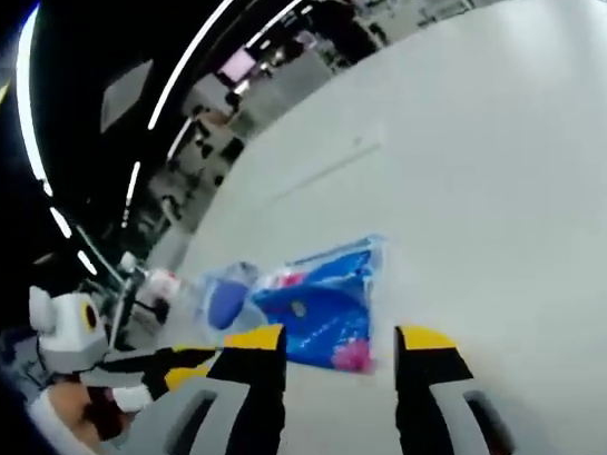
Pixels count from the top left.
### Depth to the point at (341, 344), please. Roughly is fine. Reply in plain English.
Looks like 154 mm.

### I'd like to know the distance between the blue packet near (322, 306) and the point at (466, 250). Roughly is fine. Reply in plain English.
Estimated: 118 mm.

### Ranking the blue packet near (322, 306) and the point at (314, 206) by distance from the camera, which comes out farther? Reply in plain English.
The point at (314, 206) is farther.

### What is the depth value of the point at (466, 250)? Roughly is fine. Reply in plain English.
About 134 mm from the camera.

